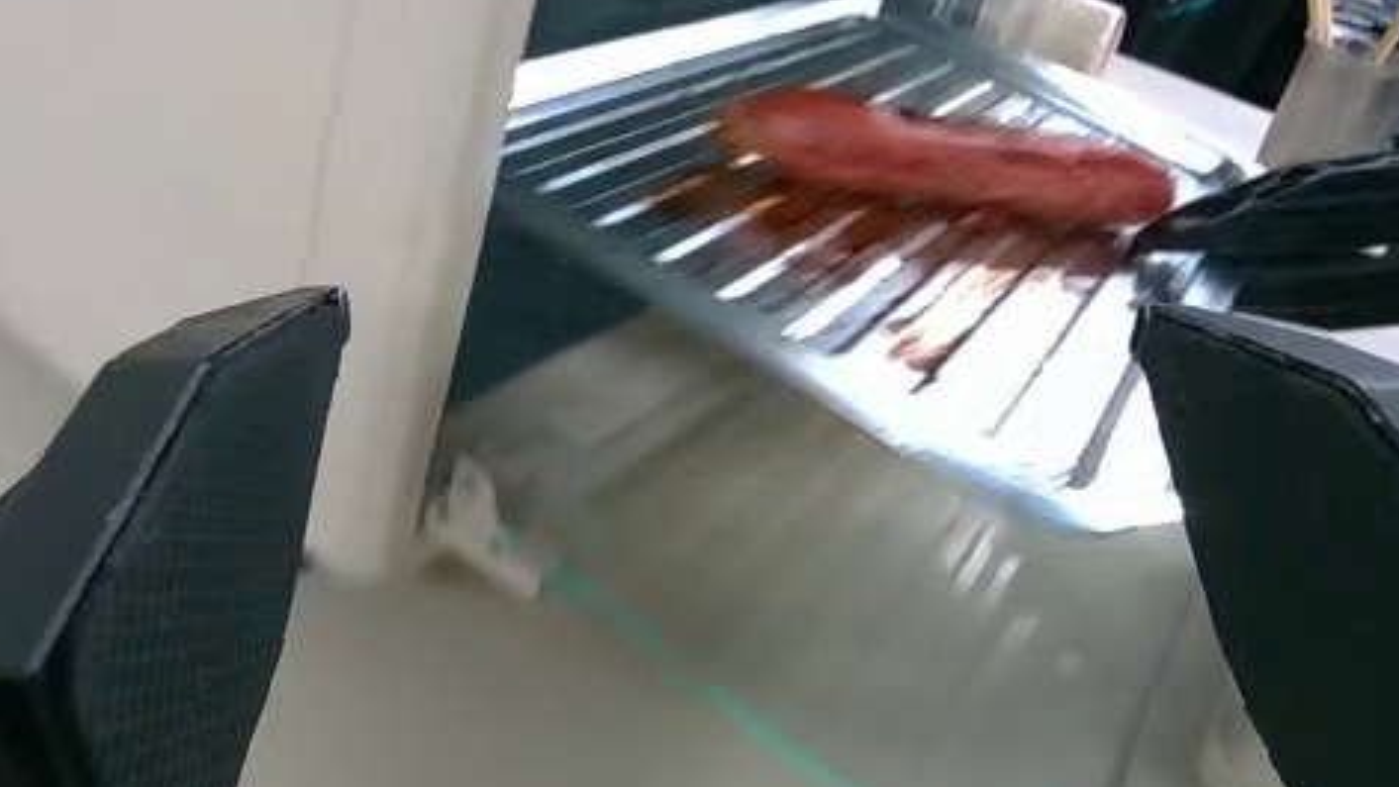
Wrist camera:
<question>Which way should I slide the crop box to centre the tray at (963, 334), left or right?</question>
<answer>Right</answer>
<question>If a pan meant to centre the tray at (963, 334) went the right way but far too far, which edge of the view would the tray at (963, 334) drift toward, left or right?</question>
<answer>Left</answer>
